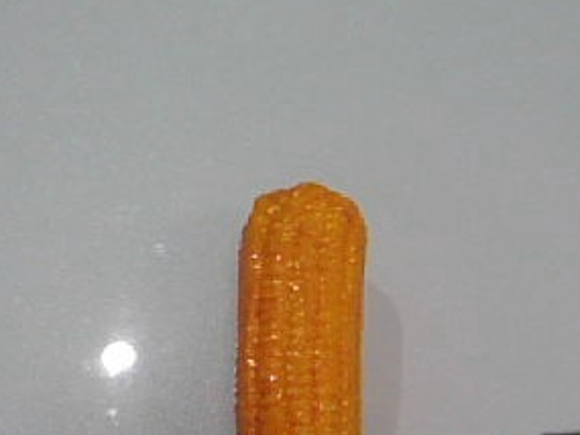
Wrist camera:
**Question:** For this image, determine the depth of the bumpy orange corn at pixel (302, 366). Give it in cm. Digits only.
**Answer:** 31.5

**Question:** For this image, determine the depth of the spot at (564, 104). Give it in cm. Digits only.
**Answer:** 43.0

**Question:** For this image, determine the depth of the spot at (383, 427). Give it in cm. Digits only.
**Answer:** 34.5

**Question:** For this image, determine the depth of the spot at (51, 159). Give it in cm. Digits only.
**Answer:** 42.9

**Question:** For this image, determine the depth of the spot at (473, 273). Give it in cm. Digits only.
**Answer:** 38.1

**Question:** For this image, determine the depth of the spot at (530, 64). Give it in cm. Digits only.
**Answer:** 44.5

